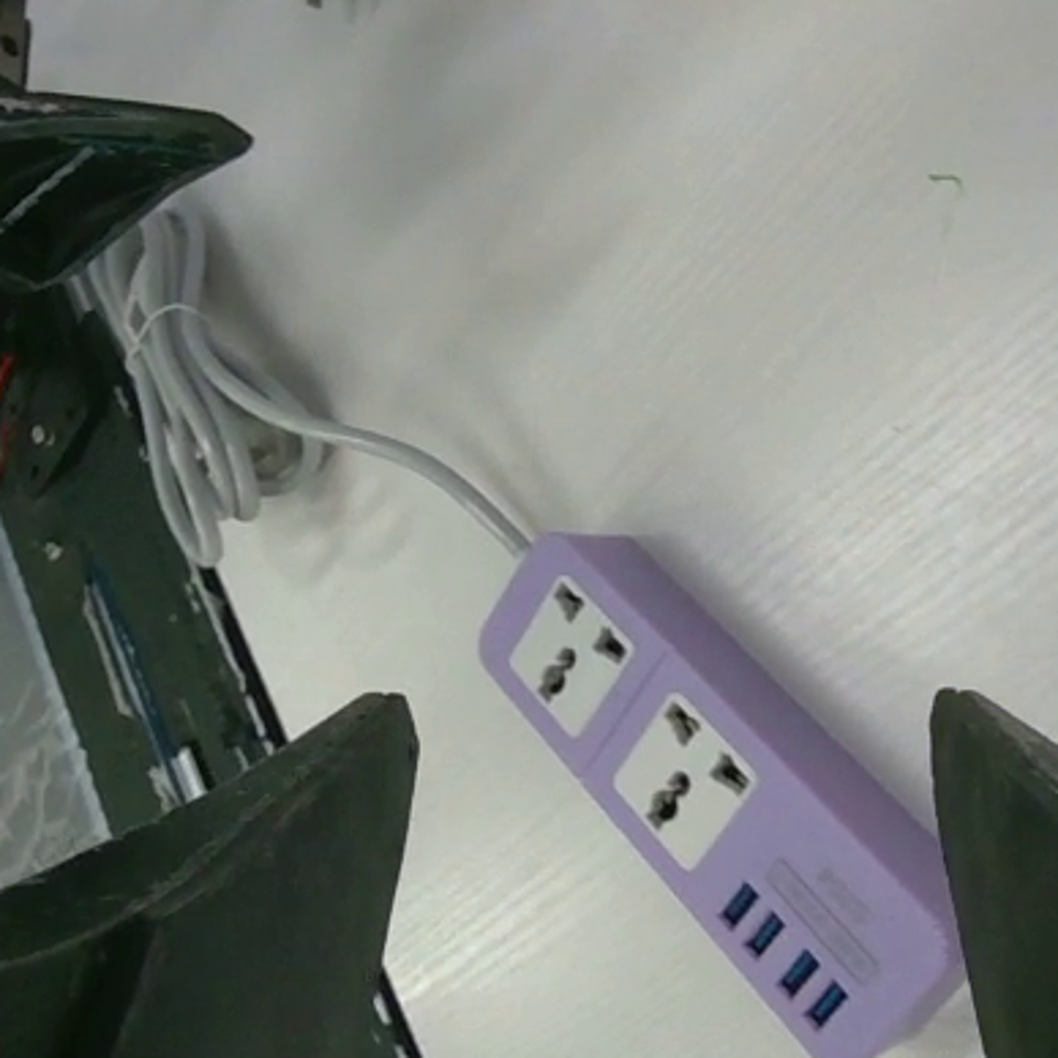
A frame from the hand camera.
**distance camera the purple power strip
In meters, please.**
0.284

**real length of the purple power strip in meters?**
0.158

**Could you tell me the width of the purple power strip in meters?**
0.056

